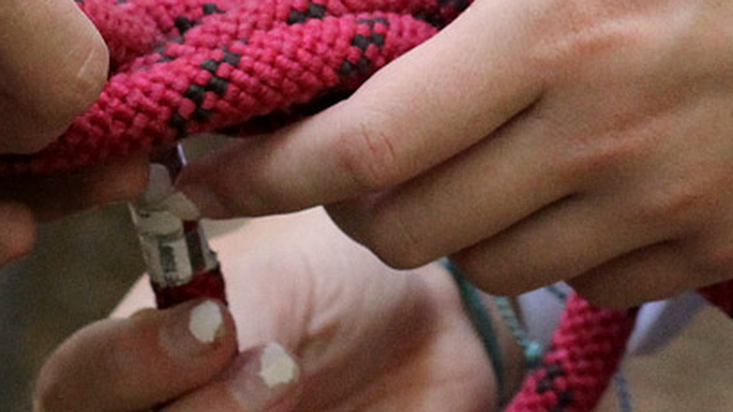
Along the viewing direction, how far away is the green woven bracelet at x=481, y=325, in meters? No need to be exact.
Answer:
About 0.46 meters.
